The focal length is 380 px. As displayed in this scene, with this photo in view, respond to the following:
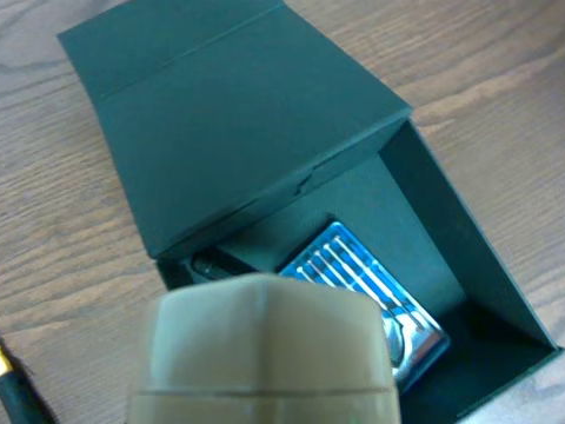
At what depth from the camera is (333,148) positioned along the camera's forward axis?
0.257 metres

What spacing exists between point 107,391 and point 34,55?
310 millimetres

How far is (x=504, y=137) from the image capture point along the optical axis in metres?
0.350

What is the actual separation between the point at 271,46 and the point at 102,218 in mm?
208

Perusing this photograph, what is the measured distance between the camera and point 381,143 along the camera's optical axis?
306 millimetres

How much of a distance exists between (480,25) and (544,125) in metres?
0.112

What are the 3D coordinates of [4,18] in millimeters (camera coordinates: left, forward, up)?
(267, 356, 186)

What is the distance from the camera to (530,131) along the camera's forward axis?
35.2 centimetres

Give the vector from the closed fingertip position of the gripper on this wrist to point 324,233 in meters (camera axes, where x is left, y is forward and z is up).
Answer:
(-0.039, 0.226, 0.016)

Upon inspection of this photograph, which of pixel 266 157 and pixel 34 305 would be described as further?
pixel 34 305

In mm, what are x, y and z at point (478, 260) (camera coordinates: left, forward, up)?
(-139, 274, -35)

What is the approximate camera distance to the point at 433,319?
30.9 cm

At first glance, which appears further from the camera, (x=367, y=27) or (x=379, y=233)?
(x=367, y=27)

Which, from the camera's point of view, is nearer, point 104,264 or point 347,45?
point 104,264

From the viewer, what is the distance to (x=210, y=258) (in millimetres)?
302

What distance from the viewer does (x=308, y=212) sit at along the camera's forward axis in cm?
33.1

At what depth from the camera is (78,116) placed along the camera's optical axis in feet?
1.120

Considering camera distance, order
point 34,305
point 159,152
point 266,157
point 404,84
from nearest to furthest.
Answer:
point 266,157 → point 159,152 → point 34,305 → point 404,84

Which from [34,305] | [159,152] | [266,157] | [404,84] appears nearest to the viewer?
[266,157]

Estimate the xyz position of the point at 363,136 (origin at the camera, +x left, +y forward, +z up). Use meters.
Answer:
(-0.054, 0.261, 0.051)

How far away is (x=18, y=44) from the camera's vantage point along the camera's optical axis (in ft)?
1.153

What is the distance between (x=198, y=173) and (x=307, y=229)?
4.29 inches

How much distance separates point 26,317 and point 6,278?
1.50 inches

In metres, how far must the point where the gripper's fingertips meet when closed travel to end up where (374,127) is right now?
0.200

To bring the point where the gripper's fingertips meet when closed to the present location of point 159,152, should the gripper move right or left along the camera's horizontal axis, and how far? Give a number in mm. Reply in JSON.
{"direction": "left", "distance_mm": 90}

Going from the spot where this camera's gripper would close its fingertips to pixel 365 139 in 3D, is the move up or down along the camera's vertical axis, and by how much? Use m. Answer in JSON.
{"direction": "up", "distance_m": 0.085}
